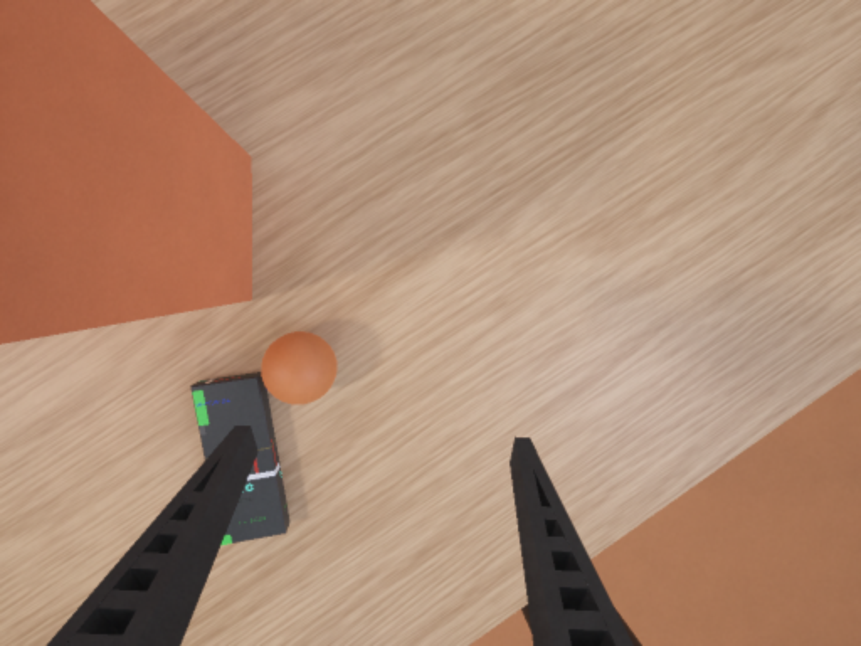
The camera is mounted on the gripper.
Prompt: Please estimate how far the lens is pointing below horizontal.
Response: ~81 deg

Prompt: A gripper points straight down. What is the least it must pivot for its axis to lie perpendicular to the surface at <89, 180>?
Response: ~90 deg

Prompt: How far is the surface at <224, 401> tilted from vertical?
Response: ~90 deg

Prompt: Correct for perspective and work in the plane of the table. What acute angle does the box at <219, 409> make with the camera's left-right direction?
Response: ~83 deg

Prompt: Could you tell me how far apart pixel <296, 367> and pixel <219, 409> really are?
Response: ~5.5 centimeters

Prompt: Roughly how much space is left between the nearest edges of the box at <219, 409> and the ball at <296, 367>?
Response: ~0.5 centimeters

